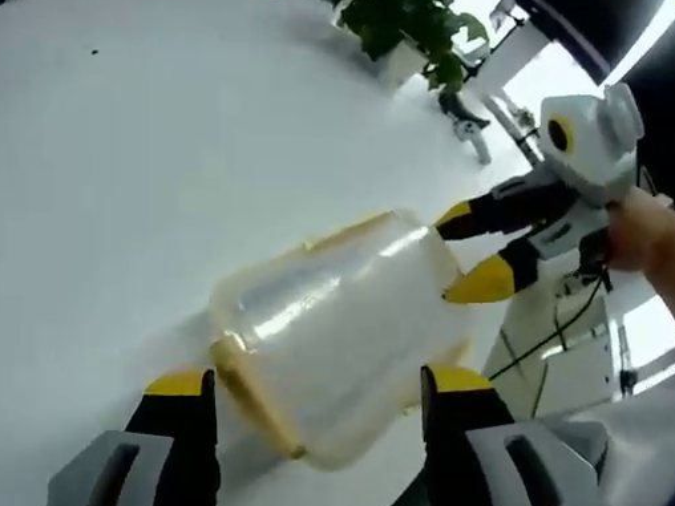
If you measured from the camera, would the potted plant at (x=399, y=7) or the white table at (x=85, y=187) be closer?
white table
From this vantage point, how far off is point (x=101, y=117)? (Unit: millimetres)
174
how far between the white table at (x=85, y=187) and the potted plant at (x=399, y=7)
(Unit: millimetres)
578
Please compare point (x=295, y=181) and point (x=465, y=226) and say which is nearer to the camera.
point (x=465, y=226)
As seen in the photo, which lies farther from the camera: point (x=363, y=118) or point (x=174, y=226)?
point (x=363, y=118)
how far apart point (x=174, y=226) and point (x=101, y=117)
(Unit: millimetres)
150
Determine the distance from point (x=227, y=105) to point (x=465, y=226). (Unit: millimetres)
274
